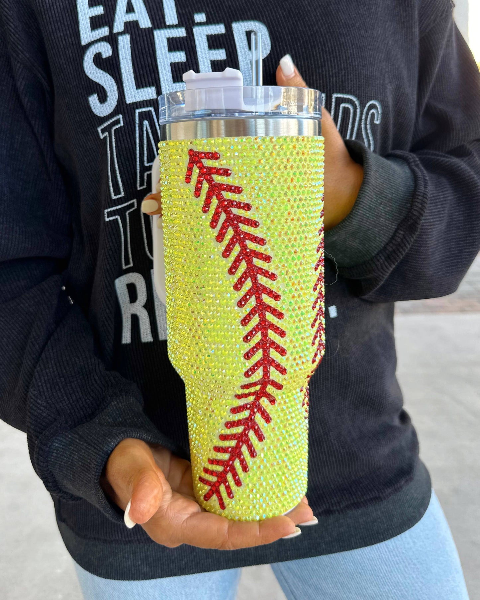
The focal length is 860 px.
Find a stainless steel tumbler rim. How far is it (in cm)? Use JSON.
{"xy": [240, 127], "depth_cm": 51.0}
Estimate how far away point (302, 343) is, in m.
0.546
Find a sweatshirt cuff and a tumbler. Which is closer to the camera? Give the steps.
Sweatshirt cuff: at (96, 450), depth ≈ 59.7 cm
Tumbler: at (243, 281), depth ≈ 52.5 cm
Depths: 52.5 < 59.7
Closer: tumbler
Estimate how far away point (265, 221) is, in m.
0.520
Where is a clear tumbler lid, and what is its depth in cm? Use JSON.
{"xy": [235, 99], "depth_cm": 50.7}
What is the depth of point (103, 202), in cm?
70.0
